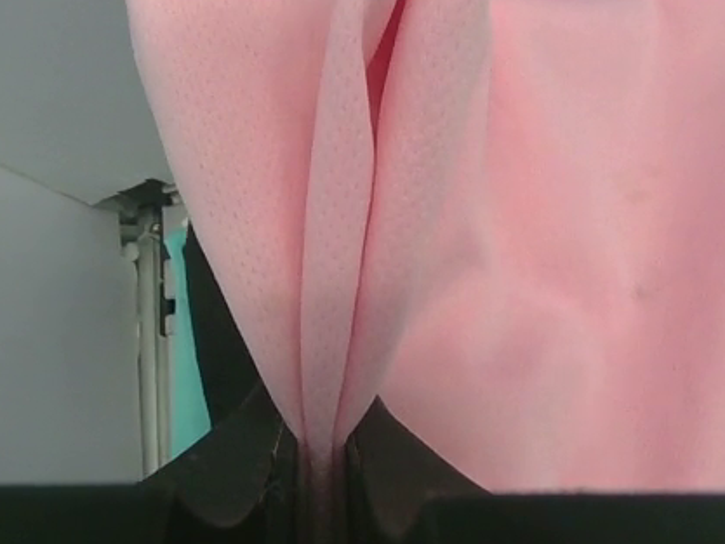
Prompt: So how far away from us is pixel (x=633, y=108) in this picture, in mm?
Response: 208 millimetres.

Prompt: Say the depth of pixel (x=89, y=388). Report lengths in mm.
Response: 329 millimetres.

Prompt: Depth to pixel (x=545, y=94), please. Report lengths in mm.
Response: 199 millimetres.

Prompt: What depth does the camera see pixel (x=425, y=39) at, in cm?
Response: 9.1 centimetres.

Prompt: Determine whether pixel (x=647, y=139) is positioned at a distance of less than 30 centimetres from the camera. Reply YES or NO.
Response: YES.

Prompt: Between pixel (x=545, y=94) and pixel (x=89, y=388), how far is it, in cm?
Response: 25.2 centimetres.

